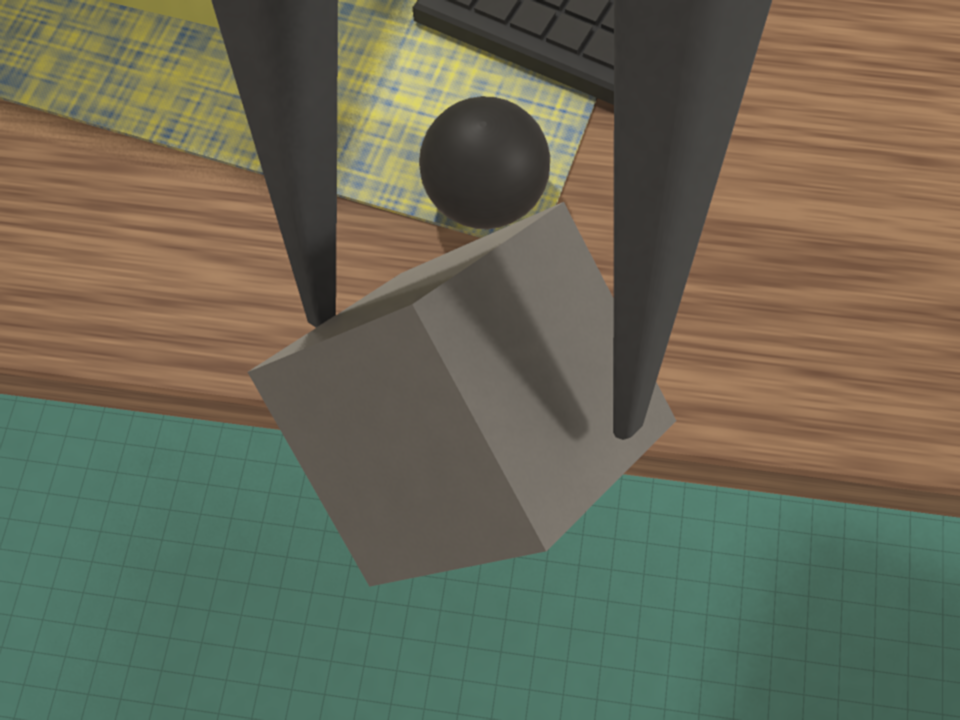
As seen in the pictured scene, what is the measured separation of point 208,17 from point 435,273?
43.7 centimetres

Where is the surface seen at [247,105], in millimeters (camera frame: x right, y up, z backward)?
(-44, 48, -262)

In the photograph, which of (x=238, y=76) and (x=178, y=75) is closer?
(x=238, y=76)

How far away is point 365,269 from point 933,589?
2.925 feet

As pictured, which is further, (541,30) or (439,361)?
(541,30)

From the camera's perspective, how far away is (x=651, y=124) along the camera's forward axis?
210 millimetres

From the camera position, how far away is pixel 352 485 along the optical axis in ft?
0.881

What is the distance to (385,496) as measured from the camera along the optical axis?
26.4cm

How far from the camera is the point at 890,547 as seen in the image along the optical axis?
133.0cm

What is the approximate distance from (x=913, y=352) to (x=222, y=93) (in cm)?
33.5

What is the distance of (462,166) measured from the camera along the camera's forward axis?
567 millimetres

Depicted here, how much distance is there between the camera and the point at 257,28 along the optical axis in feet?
0.816

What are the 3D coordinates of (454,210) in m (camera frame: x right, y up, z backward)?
(-0.011, 0.063, -0.581)

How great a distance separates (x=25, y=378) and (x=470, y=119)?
0.221 metres

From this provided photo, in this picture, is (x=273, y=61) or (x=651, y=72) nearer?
(x=651, y=72)

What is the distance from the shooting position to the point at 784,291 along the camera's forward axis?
1.959 ft

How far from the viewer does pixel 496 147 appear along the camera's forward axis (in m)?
0.566

